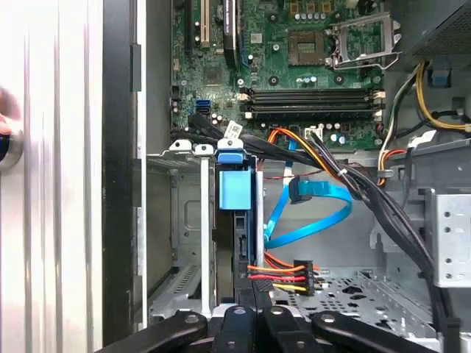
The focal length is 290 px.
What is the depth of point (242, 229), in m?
0.20
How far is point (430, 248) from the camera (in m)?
0.22
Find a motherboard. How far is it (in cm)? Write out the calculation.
Location: (252, 62)
Edges: (173, 75), (382, 75)
Apparent span = 382 - 173 = 209 px
True span: about 24.0 cm
Depth = focal length * true span / apparent span = 290 * 24.0 / 209 = 33.3 cm
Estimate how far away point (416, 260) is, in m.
0.22
